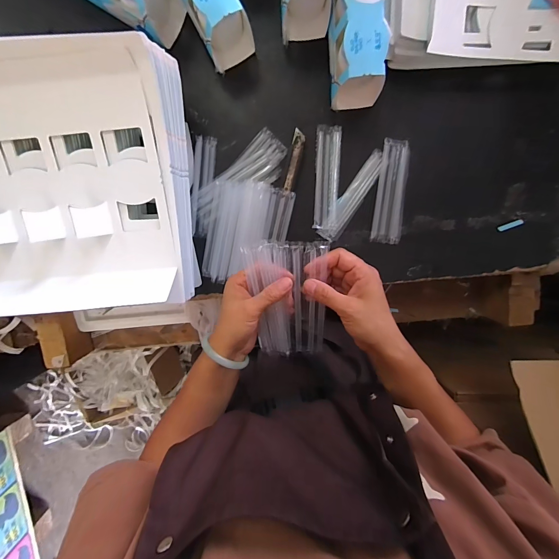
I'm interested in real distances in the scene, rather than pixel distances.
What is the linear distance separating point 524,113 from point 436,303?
35.5 cm

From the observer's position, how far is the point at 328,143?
0.47 meters

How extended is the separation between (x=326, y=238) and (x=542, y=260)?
1.161ft

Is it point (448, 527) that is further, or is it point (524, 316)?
point (524, 316)

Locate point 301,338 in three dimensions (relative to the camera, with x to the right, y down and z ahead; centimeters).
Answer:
(2.8, 7.5, 38.8)

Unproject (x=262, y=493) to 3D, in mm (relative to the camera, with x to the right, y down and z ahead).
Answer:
(-13, 159, 225)

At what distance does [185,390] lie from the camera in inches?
14.43

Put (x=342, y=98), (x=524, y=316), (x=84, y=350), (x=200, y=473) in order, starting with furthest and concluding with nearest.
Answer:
(x=84, y=350), (x=524, y=316), (x=342, y=98), (x=200, y=473)

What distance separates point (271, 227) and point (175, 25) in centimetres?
32.8

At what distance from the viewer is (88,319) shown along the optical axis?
62.1 centimetres

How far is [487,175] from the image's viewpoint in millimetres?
475

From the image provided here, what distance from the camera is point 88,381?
1202 mm

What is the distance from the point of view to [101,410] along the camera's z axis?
3.942 ft

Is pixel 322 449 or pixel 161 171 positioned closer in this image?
pixel 322 449

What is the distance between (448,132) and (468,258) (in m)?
0.20

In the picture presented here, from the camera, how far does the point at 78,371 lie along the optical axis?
1.20m

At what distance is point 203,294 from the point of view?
517 millimetres

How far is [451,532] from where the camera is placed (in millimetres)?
212

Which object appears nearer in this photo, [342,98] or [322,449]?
[322,449]

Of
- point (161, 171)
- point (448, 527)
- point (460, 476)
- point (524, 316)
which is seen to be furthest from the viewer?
point (524, 316)

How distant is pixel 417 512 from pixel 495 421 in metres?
0.39

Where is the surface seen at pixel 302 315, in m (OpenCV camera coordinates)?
(0.029, 0.045, 0.373)

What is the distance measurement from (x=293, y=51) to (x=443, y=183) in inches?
12.21
